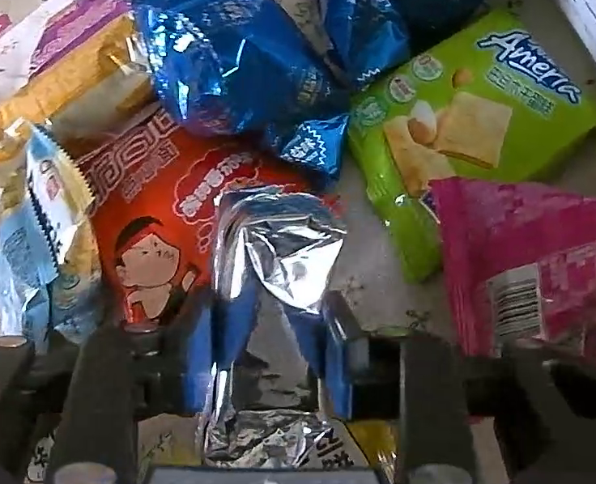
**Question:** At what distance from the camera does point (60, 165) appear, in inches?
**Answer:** 8.4 inches

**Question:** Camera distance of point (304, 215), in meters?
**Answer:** 0.140 meters

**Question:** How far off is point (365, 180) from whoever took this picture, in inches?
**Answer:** 8.1 inches

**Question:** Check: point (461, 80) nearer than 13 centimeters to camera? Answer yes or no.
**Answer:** no

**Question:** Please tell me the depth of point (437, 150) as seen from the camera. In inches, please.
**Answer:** 7.5 inches

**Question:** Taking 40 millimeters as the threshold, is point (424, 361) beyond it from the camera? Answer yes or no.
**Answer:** yes

